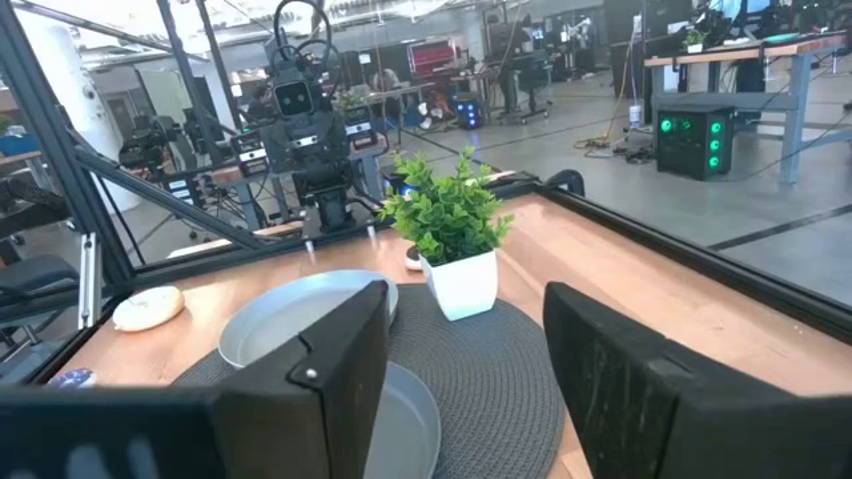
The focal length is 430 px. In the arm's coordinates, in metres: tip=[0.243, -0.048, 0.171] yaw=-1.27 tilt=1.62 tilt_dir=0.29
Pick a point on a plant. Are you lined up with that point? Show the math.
Plant: pixel (447, 210)
Spot straight below the gripper: below the image
Gap right in the image ≈ -0.001 m
Gap up in the image ≈ 0.284 m
Image right, in the arm's axes = (cos(yaw), sin(yaw)) = (cos(-1.27), sin(-1.27)) = (0.296, -0.955)
Image up, in the arm's axes = (-sin(yaw), cos(yaw)) = (0.955, 0.296)
Move = gap right * image right + gap up * image up = -0.001 * (0.296, -0.955) + 0.284 * (0.955, 0.296) = (0.271, 0.085) m
Target = tip + move = (0.243, -0.048) + (0.271, 0.085) = (0.514, 0.037) m
Length of the move = sqrt(0.271^2 + 0.085^2) = 0.284 m
Lined up (within 0.02 m)? 0.284 >= 0.02, so no
